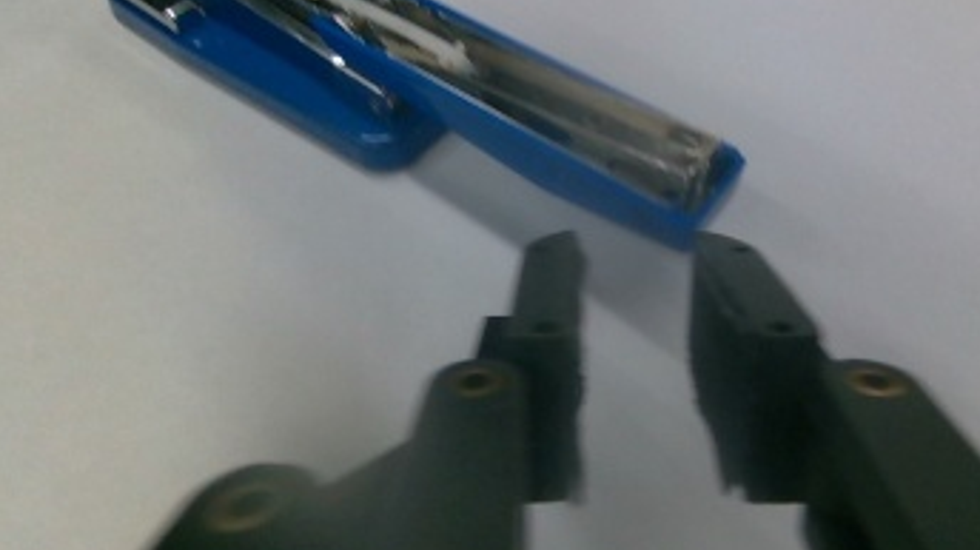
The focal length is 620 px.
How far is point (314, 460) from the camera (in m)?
0.13
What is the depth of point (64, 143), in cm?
17.6
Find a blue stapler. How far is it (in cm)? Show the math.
Pixel: (343, 52)
Edge pixels: (372, 166), (449, 10)
Span in pixels = sqrt((449 - 372)^2 + (166 - 10)^2) = 174 px
Physical span: about 4.6 cm
Distance from the camera = focal length * physical span / span in pixels = 620 * 4.6 / 174 = 16.4 cm
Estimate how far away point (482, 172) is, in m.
0.17
